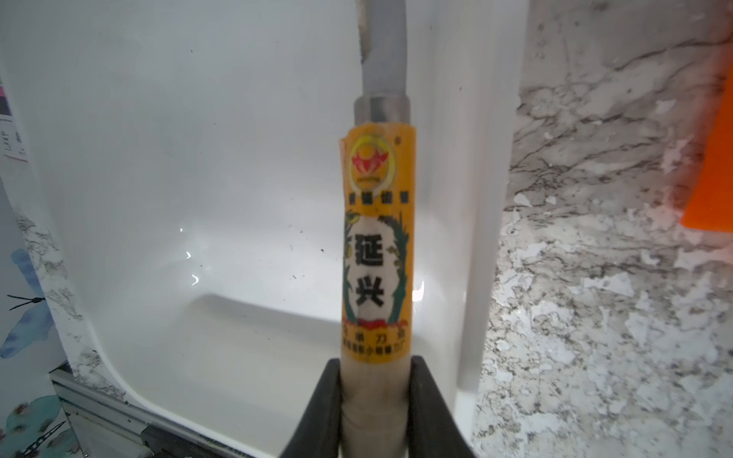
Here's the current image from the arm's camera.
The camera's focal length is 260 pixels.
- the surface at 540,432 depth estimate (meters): 0.173
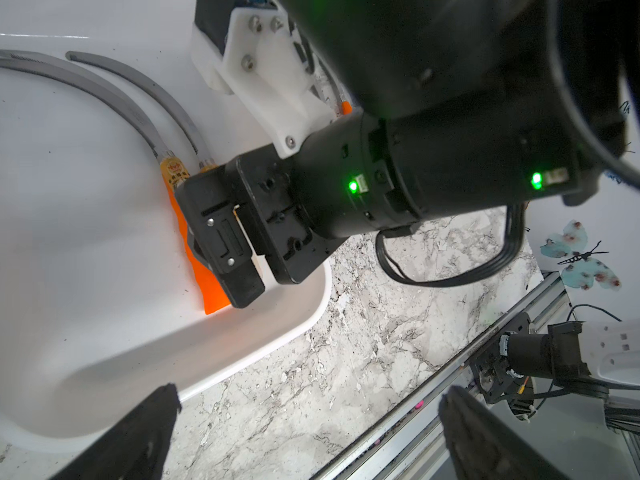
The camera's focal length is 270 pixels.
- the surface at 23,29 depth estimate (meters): 0.234
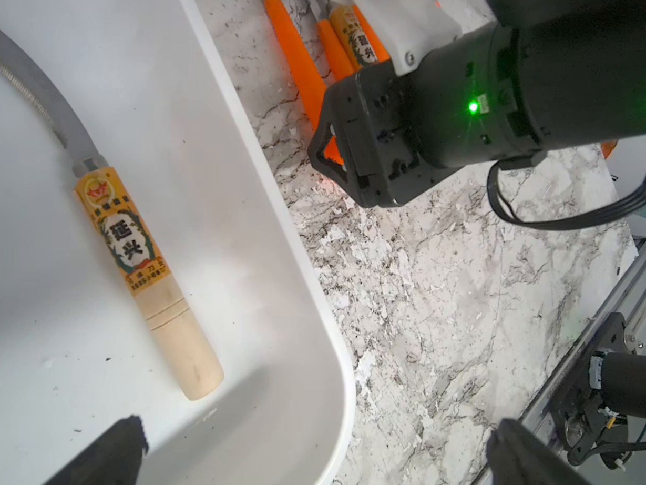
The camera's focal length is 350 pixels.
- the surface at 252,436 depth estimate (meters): 0.217
